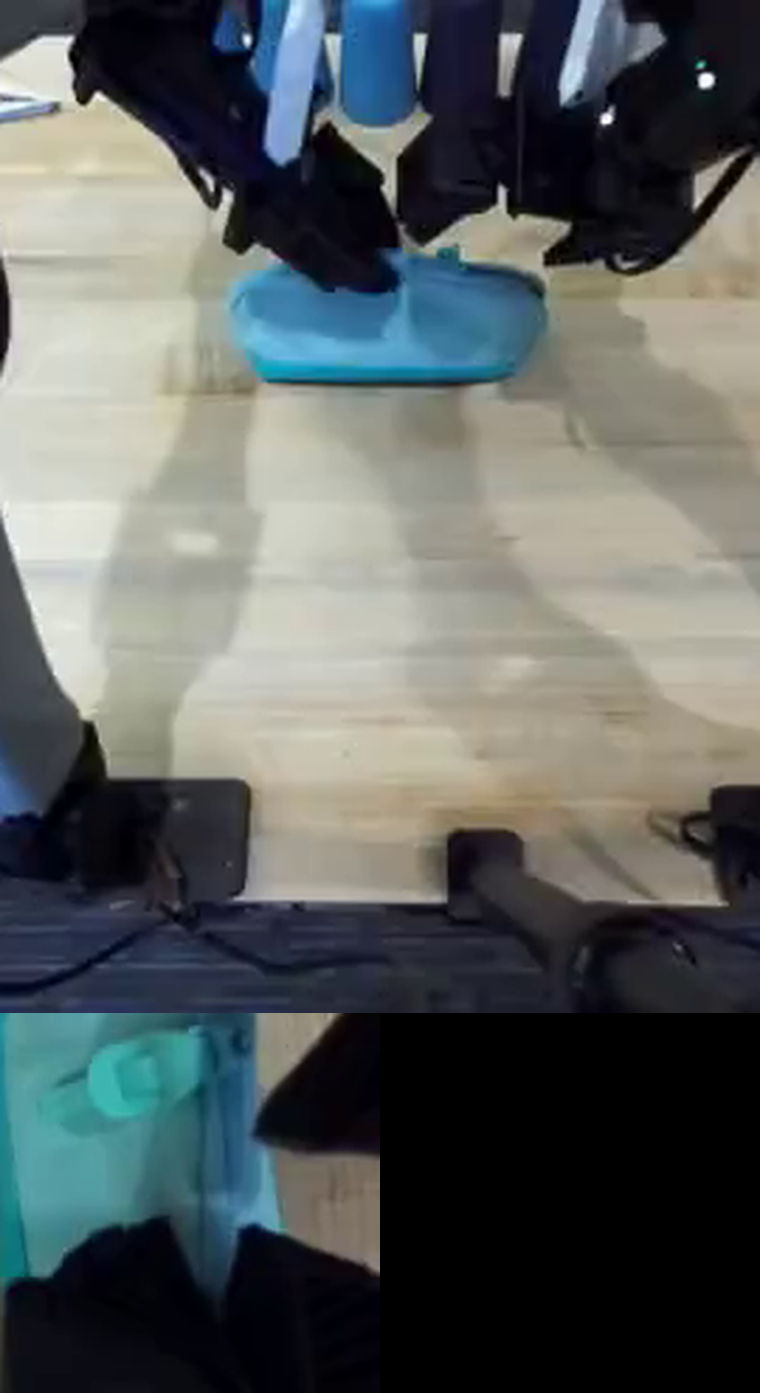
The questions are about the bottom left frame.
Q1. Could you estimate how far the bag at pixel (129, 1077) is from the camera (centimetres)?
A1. 19.1

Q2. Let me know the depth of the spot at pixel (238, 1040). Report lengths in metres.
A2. 0.191

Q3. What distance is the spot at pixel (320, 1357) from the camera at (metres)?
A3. 0.155

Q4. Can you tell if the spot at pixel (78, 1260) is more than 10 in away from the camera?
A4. No

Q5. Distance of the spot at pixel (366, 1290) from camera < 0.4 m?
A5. Yes

